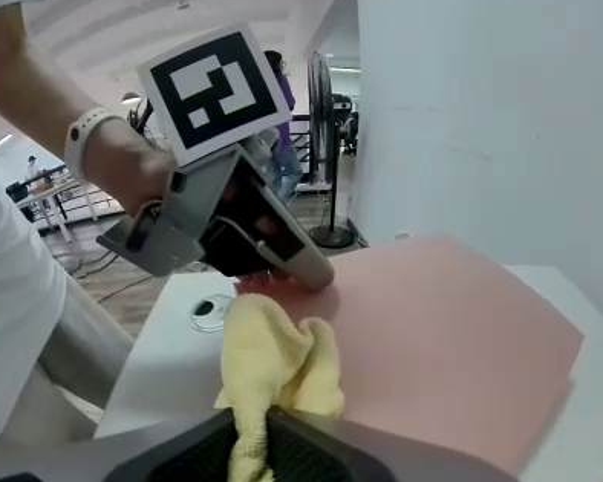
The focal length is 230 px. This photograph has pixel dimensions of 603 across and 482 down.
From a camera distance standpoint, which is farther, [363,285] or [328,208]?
[328,208]

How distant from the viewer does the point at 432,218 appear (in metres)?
1.082

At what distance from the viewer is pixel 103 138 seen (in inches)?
5.13

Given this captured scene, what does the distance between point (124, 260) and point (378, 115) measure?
2.413 metres

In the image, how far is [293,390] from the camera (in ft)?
0.337

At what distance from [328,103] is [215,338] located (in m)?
1.792

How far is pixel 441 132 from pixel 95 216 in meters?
4.131

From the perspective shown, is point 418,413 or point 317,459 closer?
point 317,459

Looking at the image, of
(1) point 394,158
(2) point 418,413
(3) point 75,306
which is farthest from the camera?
(1) point 394,158

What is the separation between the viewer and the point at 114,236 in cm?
13.7

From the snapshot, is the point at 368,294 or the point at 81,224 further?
the point at 81,224

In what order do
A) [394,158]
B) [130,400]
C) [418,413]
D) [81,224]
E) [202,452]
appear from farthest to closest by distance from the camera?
1. [81,224]
2. [394,158]
3. [130,400]
4. [418,413]
5. [202,452]

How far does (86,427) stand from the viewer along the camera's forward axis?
168 mm

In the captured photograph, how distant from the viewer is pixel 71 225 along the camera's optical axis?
8.978 ft

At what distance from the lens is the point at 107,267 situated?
1708 mm

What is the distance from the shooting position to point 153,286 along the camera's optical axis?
1483 millimetres

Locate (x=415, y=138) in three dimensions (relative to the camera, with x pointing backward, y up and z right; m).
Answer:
(-1.192, 0.545, 0.597)

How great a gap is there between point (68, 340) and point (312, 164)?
3.334 metres

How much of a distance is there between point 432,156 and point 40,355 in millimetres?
1419

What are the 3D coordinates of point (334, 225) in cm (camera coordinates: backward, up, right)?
(-233.7, 15.2, 32.2)

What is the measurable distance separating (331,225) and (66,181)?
12.470ft

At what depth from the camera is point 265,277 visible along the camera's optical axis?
0.682 feet

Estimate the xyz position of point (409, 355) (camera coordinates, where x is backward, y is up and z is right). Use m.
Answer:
(-0.156, -0.081, 0.084)
